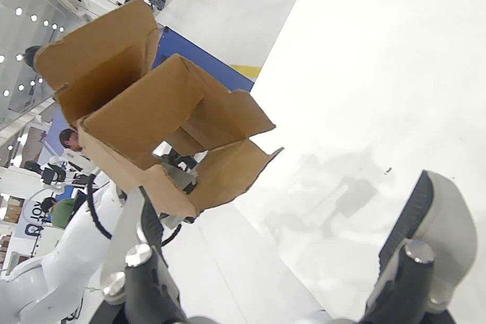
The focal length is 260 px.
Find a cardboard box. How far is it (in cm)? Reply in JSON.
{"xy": [124, 108], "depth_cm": 15.4}
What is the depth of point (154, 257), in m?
0.082
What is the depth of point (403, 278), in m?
0.068
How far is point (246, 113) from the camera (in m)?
0.186
